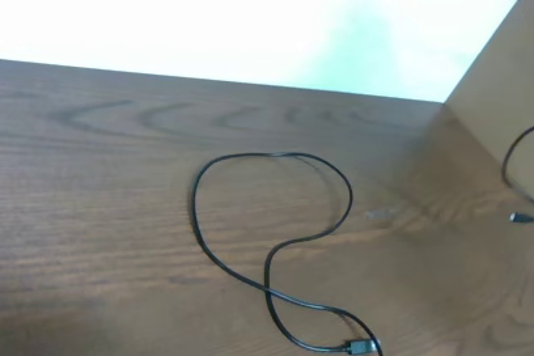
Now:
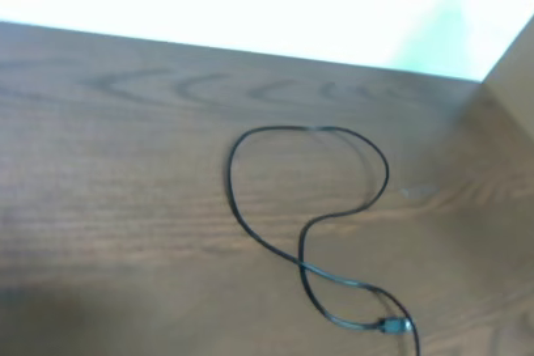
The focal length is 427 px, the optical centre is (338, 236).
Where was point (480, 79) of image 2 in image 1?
[442, 100]
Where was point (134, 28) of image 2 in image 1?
[96, 60]
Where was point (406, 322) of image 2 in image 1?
[371, 343]
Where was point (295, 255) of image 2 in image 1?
[260, 282]
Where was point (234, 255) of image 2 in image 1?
[199, 284]
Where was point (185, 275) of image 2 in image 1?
[149, 306]
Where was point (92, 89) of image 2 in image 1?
[53, 123]
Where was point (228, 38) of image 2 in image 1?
[192, 68]
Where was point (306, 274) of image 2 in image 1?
[272, 299]
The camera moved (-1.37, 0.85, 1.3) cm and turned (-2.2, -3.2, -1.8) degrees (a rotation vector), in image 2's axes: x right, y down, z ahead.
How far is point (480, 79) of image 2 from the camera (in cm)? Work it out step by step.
In image 1: (442, 100)
Lens distortion: small
Without the rotation = (442, 100) rotated by (2.2, 3.2, 1.8) degrees = (474, 83)
Disparity in x = 474 - 480 = -6 px, too small to triangulate
Depth ~ 106.8 cm
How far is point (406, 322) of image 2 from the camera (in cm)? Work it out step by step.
In image 1: (371, 343)
Lens distortion: small
Without the rotation = (371, 343) rotated by (2.2, 3.2, 1.8) degrees = (392, 328)
Disparity in x = 392 - 406 = -14 px
Pixels from centre = 392 - 338 = 54 px
Depth = (focal length * move right - pixels from centre * move ahead) / disparity = (427 * (-1.37) - 54 * 1.3) / (-14) = (-584.99 - 70.2) / (-14) = -655.19 / (-14) = 46.8 cm
